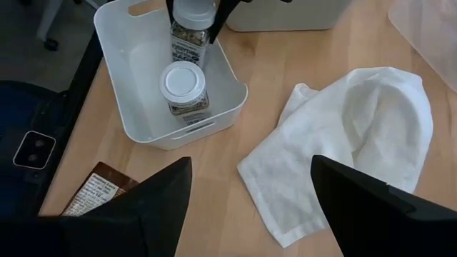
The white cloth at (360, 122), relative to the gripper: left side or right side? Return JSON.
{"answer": "right"}

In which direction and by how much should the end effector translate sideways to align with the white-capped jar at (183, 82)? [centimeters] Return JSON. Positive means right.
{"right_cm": -5}

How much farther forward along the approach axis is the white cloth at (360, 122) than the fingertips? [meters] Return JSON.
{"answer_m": 0.18}

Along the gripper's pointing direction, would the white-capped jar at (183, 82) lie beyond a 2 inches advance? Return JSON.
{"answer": true}

